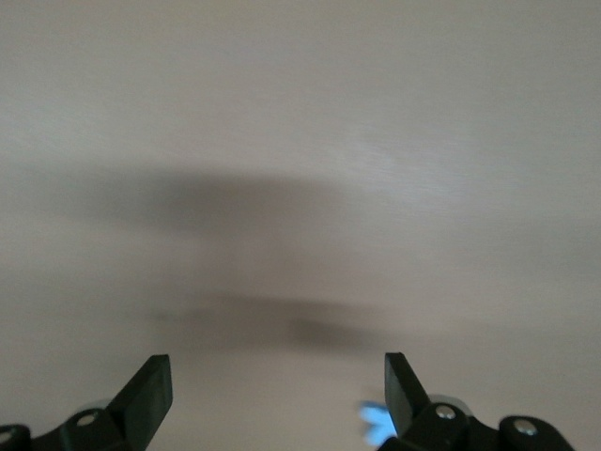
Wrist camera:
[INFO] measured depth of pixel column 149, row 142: 20.9 centimetres
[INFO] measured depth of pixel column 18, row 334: 22.5 centimetres
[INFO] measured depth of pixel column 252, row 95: 20.4 centimetres
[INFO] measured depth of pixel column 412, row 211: 20.9 centimetres
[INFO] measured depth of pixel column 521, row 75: 19.8 centimetres
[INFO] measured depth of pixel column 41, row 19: 20.3 centimetres
